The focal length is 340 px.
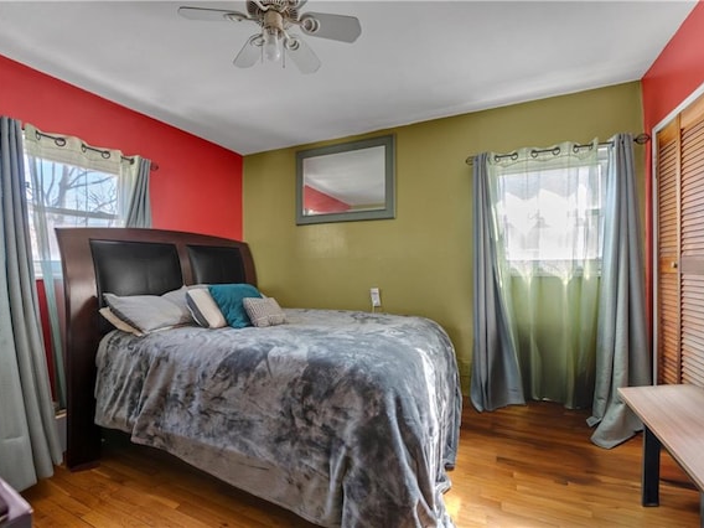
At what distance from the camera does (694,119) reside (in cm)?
178

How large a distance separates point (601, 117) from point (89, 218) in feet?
12.2

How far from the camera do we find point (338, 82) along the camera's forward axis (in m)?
2.34

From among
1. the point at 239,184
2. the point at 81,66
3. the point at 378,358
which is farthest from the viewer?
the point at 239,184

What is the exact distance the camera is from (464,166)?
2.85m

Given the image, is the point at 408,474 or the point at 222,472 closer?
the point at 408,474

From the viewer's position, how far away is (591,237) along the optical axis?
239 cm

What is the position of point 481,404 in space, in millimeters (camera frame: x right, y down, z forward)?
(989, 1076, 2611)

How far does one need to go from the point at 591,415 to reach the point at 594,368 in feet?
1.07

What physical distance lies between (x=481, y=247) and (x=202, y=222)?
101 inches

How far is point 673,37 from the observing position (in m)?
1.89

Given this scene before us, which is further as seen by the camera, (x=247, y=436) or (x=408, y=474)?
(x=247, y=436)

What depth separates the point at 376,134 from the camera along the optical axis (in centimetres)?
316

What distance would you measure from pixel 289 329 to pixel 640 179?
8.47 ft

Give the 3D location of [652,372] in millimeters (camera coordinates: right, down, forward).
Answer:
(1929, 697, 2206)

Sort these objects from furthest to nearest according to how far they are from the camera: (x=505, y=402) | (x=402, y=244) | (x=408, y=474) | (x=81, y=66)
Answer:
(x=402, y=244) > (x=505, y=402) > (x=81, y=66) > (x=408, y=474)

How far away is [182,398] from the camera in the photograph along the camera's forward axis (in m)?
1.66

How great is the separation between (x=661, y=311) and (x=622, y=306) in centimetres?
25

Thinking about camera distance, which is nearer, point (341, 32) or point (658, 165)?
point (341, 32)

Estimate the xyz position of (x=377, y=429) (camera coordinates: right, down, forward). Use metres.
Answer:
(0.09, 0.61, 1.26)

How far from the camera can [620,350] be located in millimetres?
2180

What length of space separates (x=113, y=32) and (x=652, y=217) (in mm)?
3431

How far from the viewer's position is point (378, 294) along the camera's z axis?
3.14 meters
